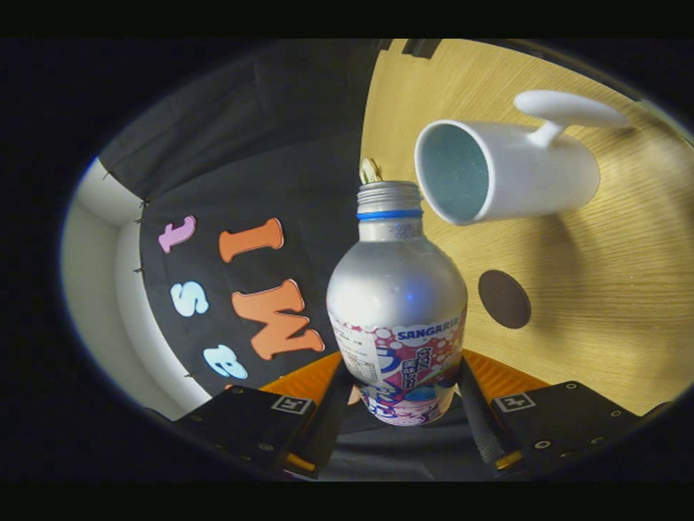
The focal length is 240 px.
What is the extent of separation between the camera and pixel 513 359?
0.178 meters

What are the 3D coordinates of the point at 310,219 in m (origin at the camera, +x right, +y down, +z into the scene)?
(-0.116, -0.144, 0.721)

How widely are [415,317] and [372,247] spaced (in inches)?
1.41

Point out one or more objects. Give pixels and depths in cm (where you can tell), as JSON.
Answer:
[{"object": "white cup", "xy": [528, 174]}, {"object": "silver metal bottle", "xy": [396, 289], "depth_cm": 8.4}, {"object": "wooden table", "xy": [643, 289]}, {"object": "pale wall", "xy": [97, 275]}, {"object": "round dark brown coaster", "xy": [504, 299]}]

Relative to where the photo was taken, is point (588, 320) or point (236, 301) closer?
point (588, 320)

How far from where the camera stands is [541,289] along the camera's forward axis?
0.133 meters

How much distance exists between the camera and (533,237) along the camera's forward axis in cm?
13.1

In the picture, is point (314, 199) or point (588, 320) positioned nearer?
point (588, 320)

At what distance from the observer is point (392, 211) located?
0.298 ft

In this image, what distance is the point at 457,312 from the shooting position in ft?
0.286

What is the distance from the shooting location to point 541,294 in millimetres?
134

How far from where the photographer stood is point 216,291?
2.451 feet

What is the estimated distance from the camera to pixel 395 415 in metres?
0.105

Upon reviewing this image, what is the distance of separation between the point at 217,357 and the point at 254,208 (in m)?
0.653

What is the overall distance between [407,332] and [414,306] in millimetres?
12

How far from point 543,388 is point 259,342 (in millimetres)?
853

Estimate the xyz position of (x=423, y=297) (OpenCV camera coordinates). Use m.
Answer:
(0.028, 0.016, 0.082)

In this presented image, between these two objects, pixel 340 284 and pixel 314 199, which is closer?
pixel 340 284
